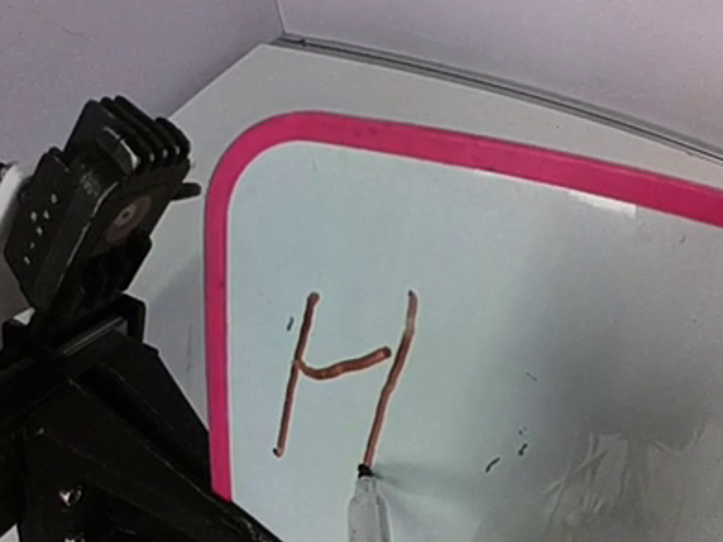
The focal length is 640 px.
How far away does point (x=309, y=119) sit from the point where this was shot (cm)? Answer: Point (x=309, y=119) sits about 12.3 cm away.
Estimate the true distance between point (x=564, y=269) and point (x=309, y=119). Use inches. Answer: Approximately 2.2 in.
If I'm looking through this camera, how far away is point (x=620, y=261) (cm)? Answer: Close to 10.4 cm.
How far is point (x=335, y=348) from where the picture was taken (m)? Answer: 0.135 m.
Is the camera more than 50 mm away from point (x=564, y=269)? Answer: yes
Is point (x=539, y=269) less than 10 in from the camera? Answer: yes
